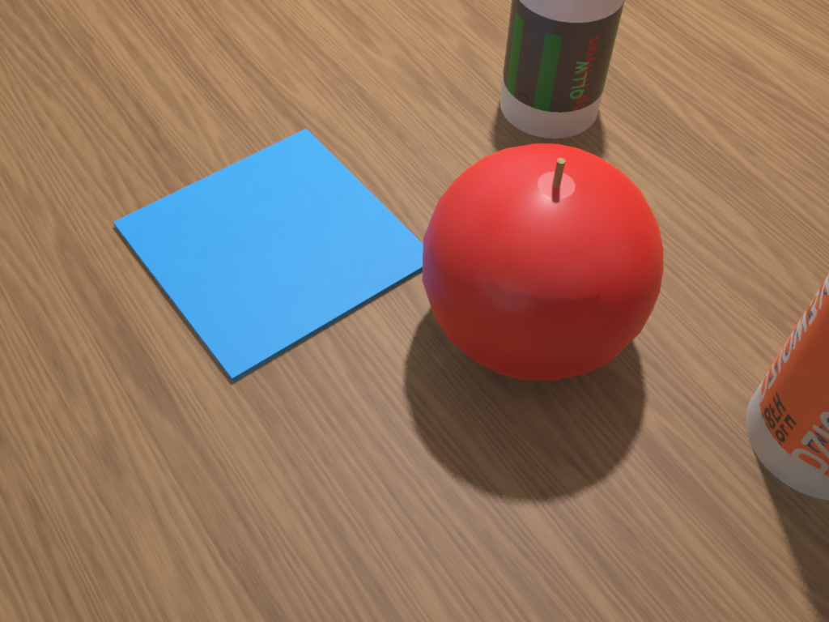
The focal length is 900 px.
Question: Which of pixel (264, 301) or pixel (523, 309) is the shorter distance from the camera?
Answer: Pixel (523, 309)

Question: Give the depth of pixel (571, 172) relative to the camera.
Answer: Roughly 28.0 centimeters

Question: i need the depth for the tile at (271, 250)
Answer: Roughly 35.3 centimeters

Question: please estimate depth for pixel (569, 98)
Answer: Roughly 38.0 centimeters

Question: Determine whether pixel (591, 183) is positioned at a distance of less than 20 centimeters from the camera. Write 1 for yes and 0 for no.
Answer: 0

Question: I want to know how far pixel (697, 275) is from the camera.
Answer: Roughly 35.3 centimeters

Question: Need depth of pixel (556, 126) from the camera.
Answer: Roughly 39.3 centimeters

